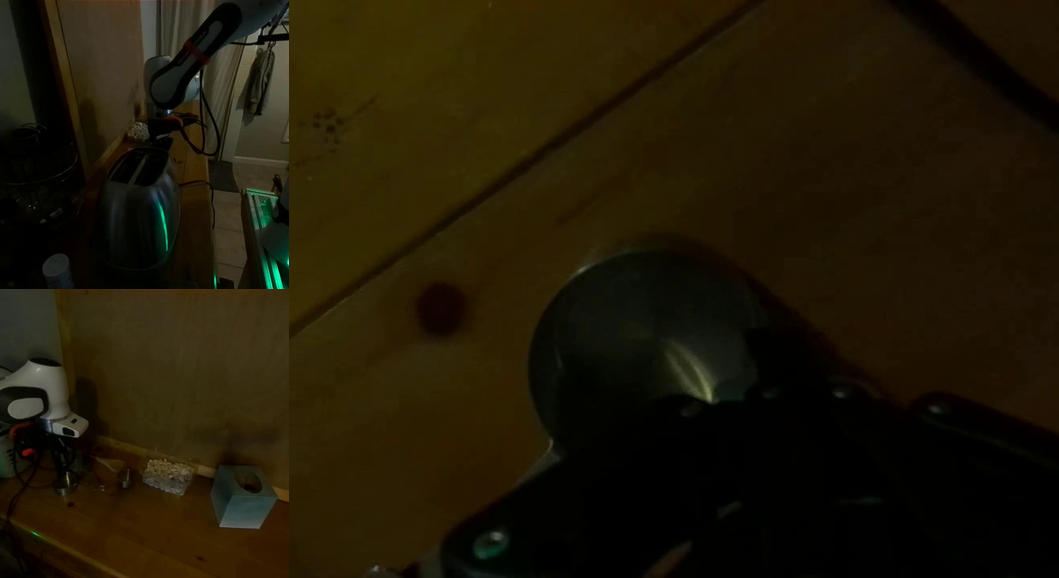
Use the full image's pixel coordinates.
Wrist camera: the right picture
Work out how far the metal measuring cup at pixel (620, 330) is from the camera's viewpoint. That's 17.2 cm.
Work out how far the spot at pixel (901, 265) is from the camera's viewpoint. That's 19.0 cm.
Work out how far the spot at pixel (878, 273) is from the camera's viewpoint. That's 19.0 cm.
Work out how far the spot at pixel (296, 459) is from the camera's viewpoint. That's 20.2 cm.
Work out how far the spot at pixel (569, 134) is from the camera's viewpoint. That's 17.8 cm.
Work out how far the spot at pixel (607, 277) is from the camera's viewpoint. That's 17.2 cm.
